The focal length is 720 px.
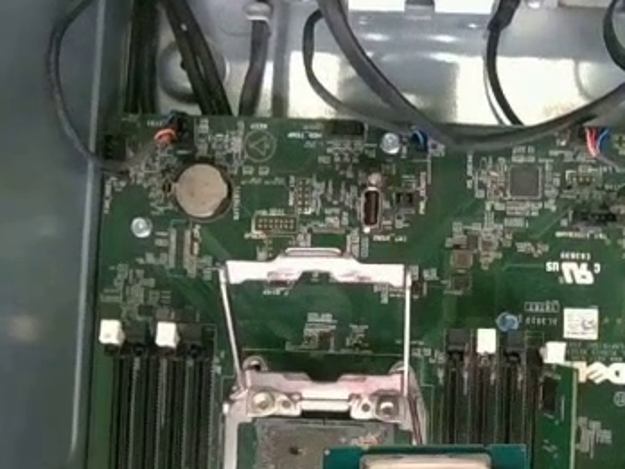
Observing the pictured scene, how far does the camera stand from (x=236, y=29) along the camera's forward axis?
0.304 metres

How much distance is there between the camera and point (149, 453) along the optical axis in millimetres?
269

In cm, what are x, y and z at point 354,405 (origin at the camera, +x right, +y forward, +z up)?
(1.6, 25.9, -6.3)

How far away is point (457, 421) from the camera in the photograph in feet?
0.844

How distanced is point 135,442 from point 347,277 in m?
0.105

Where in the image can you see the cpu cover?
[316,272]

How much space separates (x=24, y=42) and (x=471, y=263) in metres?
0.167

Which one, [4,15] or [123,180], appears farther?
[123,180]

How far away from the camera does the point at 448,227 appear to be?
268 mm

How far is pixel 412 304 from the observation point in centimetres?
26.6

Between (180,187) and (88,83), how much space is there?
0.051 meters

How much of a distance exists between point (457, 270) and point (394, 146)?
0.174 ft

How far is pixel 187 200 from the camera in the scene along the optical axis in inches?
10.81

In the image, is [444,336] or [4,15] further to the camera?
[444,336]

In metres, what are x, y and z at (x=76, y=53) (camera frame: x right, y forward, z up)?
(-0.084, 0.267, 0.065)

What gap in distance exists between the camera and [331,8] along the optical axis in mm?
210

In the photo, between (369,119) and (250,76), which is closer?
(369,119)

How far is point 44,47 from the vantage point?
0.245 m
